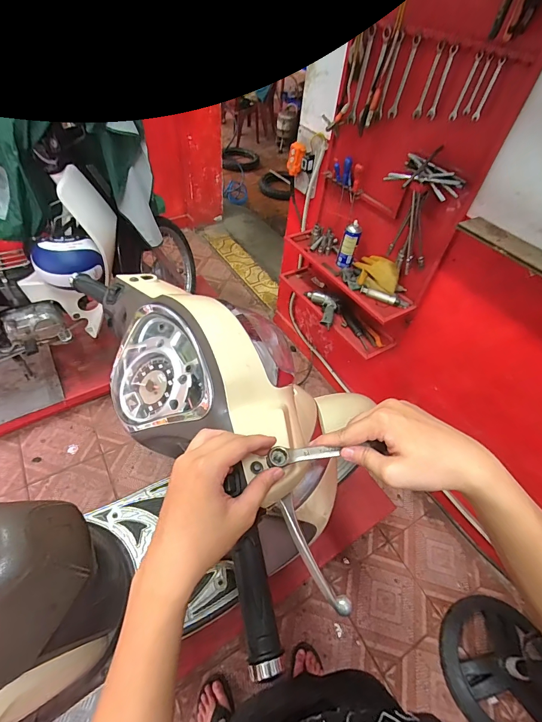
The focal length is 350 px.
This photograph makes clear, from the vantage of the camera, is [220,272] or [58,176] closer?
[58,176]

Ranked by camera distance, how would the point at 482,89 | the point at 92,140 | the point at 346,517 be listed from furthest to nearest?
the point at 346,517, the point at 92,140, the point at 482,89

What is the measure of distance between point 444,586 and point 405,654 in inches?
11.12

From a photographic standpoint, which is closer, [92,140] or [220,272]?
[92,140]

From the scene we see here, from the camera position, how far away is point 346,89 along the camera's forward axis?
110.7cm

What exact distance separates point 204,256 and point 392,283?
1560 millimetres

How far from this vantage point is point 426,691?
1122 millimetres

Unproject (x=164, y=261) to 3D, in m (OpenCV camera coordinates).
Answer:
(-0.512, -0.480, 1.690)

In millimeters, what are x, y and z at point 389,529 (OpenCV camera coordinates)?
(487, 690, 1437)

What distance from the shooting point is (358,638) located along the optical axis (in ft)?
3.939

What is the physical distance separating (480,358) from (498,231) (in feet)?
1.382

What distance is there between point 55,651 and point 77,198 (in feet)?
4.121

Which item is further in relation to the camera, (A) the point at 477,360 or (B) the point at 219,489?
(A) the point at 477,360

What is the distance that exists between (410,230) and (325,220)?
1.485ft

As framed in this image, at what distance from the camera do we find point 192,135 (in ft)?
7.335

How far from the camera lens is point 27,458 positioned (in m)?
1.493

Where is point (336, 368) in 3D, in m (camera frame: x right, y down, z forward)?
(0.331, 0.038, 1.770)

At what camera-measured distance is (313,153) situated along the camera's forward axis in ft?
4.414

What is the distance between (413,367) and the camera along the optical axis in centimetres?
137.8

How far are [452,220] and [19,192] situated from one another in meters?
1.387

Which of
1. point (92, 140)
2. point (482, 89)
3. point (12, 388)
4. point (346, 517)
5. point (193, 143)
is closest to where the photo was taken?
point (482, 89)

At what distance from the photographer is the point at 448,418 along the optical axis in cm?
133.5

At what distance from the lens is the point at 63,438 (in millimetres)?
1560
